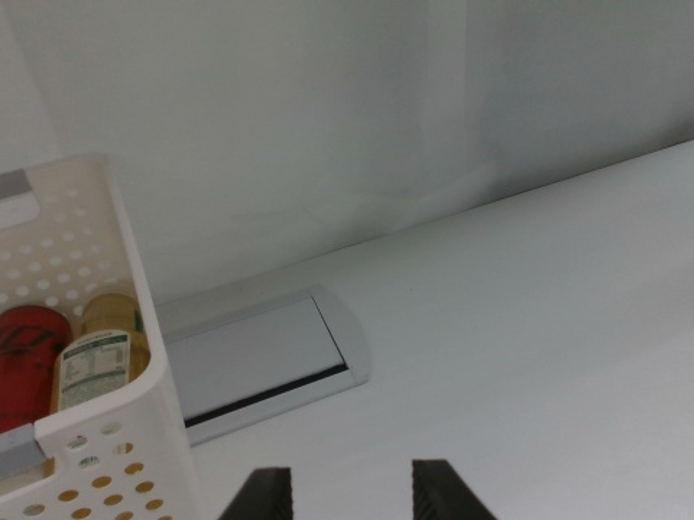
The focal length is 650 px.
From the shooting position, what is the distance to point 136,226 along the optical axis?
0.52 metres

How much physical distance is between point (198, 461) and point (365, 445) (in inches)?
4.27

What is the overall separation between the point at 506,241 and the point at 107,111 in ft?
1.08

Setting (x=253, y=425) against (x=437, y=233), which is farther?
(x=437, y=233)

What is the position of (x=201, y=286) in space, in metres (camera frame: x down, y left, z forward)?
(0.023, 0.125, 0.573)

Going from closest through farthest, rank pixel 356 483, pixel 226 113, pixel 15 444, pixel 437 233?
pixel 15 444 → pixel 356 483 → pixel 226 113 → pixel 437 233

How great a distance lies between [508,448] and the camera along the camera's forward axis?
0.41 m

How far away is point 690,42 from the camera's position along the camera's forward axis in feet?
2.02

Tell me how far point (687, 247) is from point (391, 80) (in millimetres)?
272

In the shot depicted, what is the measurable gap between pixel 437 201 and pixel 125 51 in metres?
0.29

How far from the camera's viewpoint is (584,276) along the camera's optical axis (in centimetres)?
51.1

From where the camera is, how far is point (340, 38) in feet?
1.60

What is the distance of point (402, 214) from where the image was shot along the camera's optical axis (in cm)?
60.2

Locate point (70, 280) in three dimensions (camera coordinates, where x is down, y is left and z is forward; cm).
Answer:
(1.5, 20.3, 49.4)

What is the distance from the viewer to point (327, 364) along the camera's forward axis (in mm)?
490

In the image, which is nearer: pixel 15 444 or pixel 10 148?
pixel 15 444

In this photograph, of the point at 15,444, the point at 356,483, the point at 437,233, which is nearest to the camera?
the point at 15,444

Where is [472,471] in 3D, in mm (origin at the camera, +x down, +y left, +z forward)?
(130, -77, 398)

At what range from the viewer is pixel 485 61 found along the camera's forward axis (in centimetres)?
54.1

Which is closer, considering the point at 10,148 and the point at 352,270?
the point at 10,148

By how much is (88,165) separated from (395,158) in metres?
0.24

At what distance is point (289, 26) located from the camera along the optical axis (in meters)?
0.47

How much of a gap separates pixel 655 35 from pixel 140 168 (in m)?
0.47
